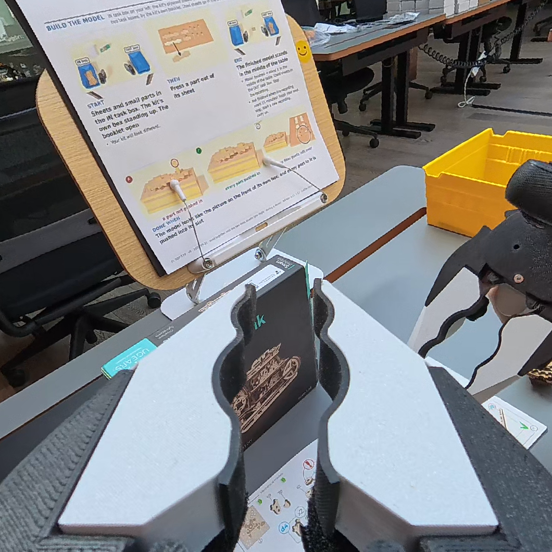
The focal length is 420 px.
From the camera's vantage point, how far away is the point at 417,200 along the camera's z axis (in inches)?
32.47

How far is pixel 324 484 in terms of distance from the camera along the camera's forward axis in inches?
2.71

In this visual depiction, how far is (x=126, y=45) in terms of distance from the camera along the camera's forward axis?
0.440 m

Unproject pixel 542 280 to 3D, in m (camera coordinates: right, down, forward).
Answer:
(0.178, 0.006, 0.277)

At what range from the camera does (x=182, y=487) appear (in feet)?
0.216

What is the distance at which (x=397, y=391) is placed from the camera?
0.279 feet

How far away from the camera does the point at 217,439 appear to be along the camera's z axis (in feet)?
0.246

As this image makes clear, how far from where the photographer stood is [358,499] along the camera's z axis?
6.4cm

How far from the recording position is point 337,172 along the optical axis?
23.60 inches

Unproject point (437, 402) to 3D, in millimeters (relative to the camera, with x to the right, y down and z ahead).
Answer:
(33, 26, 82)

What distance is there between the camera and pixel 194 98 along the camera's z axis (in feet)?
1.572

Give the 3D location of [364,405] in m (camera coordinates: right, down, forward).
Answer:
(0.018, 0.027, 0.082)
